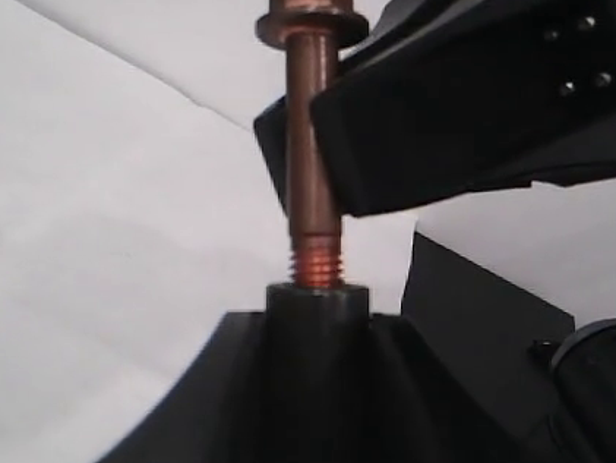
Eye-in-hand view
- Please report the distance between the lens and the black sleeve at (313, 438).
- About 11 cm from the camera.
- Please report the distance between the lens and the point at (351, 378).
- About 11 cm from the camera.
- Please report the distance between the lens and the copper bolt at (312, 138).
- About 12 cm from the camera.
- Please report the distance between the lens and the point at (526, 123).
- About 13 cm from the camera.
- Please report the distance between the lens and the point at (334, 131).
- About 12 cm from the camera.
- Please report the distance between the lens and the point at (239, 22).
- About 71 cm from the camera.
